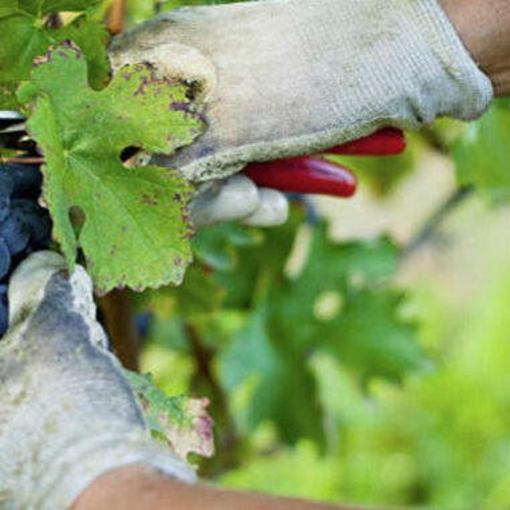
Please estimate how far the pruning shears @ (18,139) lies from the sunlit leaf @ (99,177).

37 millimeters

